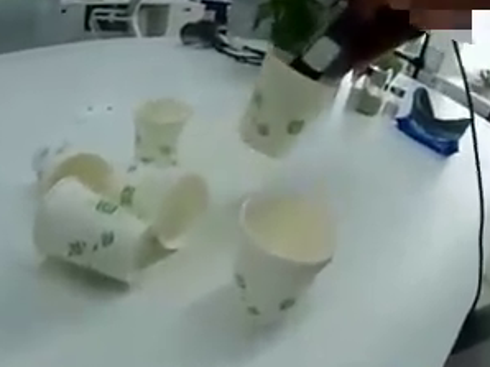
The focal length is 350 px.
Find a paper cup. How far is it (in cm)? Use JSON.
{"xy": [278, 277], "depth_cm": 22.6}
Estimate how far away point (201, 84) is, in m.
0.720
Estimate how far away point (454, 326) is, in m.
0.308
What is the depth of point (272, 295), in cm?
23.9
